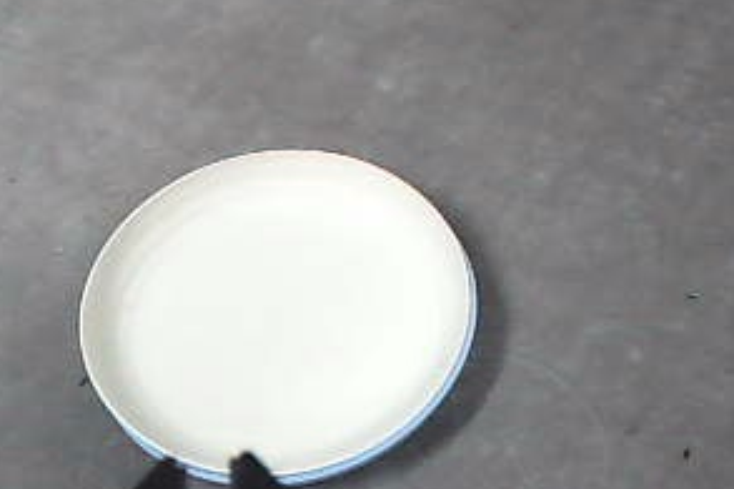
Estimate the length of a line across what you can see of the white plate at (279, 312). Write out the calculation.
True span ≈ 20.5 cm
Edge pixels: (81, 317), (474, 317)
Span in the image = 474 − 81 = 393 px
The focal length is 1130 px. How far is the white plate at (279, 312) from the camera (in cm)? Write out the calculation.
Depth = focal length × true span ÷ span in the image = 1130 × 20.5 ÷ 393 = 58.9 cm
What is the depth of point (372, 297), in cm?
58.5
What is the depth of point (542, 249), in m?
0.59
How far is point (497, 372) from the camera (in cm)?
54.7
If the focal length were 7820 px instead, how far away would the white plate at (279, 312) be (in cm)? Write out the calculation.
Depth = focal length × true span ÷ span in the image = 7820 × 20.5 ÷ 393 = 407.9 cm
